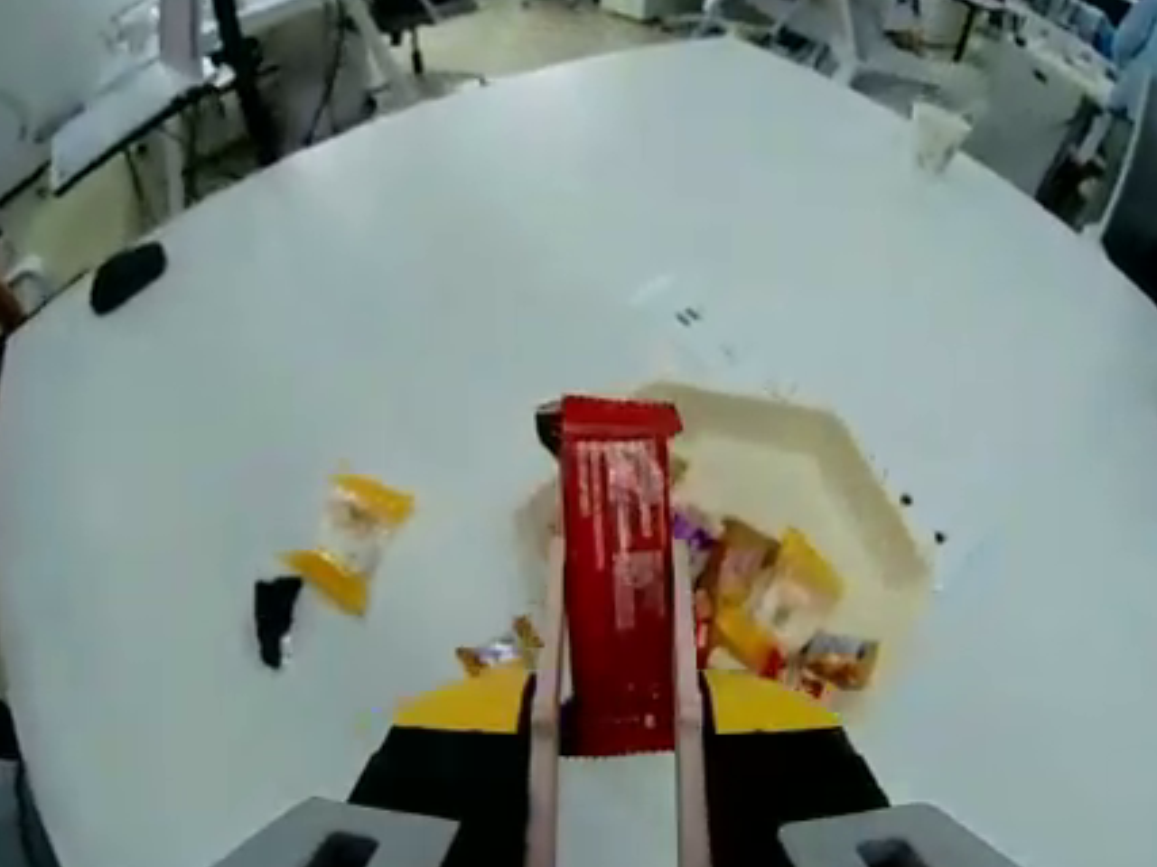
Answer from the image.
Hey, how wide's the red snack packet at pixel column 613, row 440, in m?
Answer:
Just about 0.024 metres.
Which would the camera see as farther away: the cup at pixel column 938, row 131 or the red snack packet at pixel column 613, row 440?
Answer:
It would be the cup.
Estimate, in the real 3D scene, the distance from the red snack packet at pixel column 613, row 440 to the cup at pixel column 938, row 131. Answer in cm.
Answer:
Roughly 64.8 centimetres.
